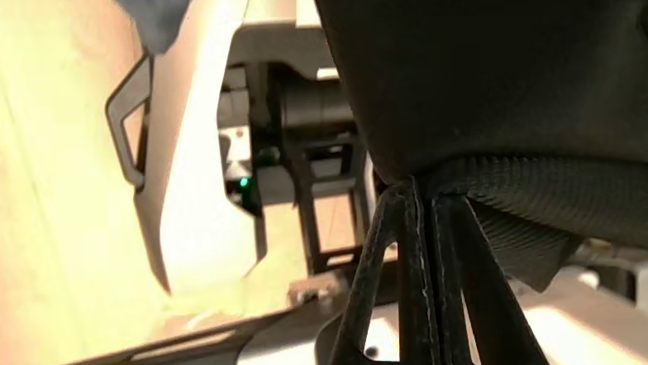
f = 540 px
> Less than 42 cm between the lens and the spot at pixel column 335, row 145?
No.
> Quick check: how far is the spot at pixel column 335, row 145 from the spot at pixel column 292, row 361? Answer in centimeters. Digits only.
54.4
> which one closer to camera, the spot at pixel column 297, row 255 or the spot at pixel column 292, row 361?
spot at pixel column 292, row 361
> What depth would a depth sensor at the camera report for the spot at pixel column 635, row 274? Answer in centimeters. Digits only.
37.4
> How far is the spot at pixel column 297, row 255 away from the spot at pixel column 635, row 274? Answer in centimeters. Digits only.
66.6
